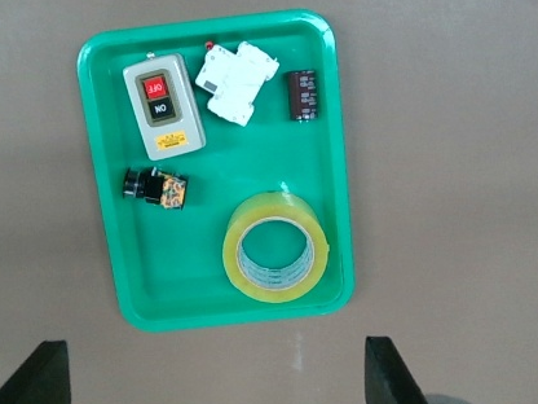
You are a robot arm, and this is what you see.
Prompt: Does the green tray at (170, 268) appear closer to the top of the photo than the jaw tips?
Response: Yes.

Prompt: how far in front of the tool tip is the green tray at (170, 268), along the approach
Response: Roughly 16.0 in.

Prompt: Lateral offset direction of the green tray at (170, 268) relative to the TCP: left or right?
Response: Left, no doubt.

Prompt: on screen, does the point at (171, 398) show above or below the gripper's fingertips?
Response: In the 2D image, the point at (171, 398) is below the gripper's fingertips.

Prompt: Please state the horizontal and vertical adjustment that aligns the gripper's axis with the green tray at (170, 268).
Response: Move 3.3 in to the left and 4.0 in down.

